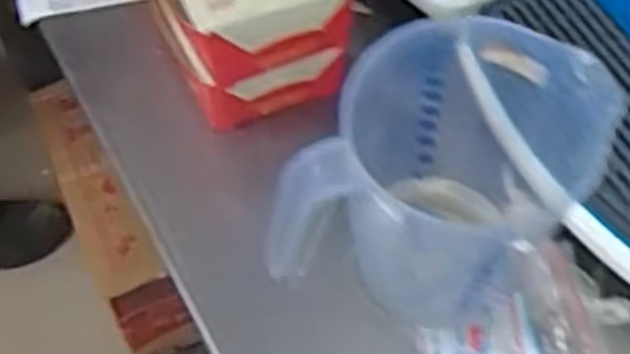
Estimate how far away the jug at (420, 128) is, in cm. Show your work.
Edge pixels: (509, 21), (409, 324)
Physical size ≈ 20.8 cm
Size in the image = √((509 - 409)² + (324 - 21)²) = 319 px
Focal length ≈ 1000 px
Depth = focal length × physical size / size in the image = 1000 × 20.8 / 319 = 65.2 cm
